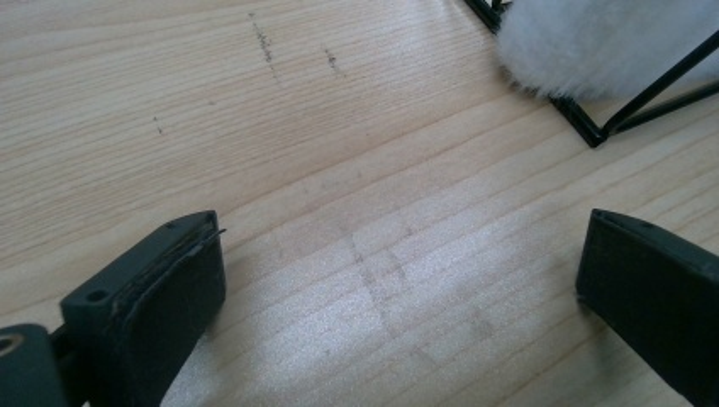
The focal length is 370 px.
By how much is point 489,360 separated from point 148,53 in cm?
15.6

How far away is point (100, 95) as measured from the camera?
0.131 meters

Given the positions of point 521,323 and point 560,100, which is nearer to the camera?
point 521,323

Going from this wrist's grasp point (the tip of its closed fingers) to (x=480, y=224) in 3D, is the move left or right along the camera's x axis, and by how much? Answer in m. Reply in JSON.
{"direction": "right", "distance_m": 0.025}

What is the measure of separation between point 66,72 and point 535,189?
17.1 cm

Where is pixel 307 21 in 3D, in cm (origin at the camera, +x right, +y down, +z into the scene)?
(-2.1, -7.3, 14.6)

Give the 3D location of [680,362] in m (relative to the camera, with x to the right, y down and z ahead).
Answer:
(0.055, 0.027, 0.063)

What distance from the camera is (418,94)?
129mm

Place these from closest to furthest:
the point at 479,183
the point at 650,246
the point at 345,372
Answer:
the point at 650,246 → the point at 345,372 → the point at 479,183

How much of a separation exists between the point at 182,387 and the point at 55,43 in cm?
14.2

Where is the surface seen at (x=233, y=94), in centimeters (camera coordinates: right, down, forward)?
(-4.5, -3.9, 13.0)

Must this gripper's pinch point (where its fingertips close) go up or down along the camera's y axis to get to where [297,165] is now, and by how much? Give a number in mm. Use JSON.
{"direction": "up", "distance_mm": 20}

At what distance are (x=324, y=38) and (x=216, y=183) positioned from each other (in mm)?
71

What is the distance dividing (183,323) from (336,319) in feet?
0.126

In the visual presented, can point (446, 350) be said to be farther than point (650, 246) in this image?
Yes

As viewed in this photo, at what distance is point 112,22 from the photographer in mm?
148

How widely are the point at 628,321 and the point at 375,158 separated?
76 mm

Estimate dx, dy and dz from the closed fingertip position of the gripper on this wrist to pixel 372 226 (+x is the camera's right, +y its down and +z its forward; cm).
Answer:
(-0.6, -0.1, -0.6)

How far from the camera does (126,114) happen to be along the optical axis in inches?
5.01

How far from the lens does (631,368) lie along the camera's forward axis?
8.9cm

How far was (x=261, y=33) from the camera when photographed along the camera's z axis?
143 millimetres

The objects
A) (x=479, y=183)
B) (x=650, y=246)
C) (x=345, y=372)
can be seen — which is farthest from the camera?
(x=479, y=183)

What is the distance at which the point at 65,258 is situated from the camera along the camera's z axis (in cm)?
10.5

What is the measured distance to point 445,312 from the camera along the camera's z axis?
0.316ft

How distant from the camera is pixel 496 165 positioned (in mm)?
115

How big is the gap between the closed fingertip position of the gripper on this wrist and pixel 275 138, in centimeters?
4.8
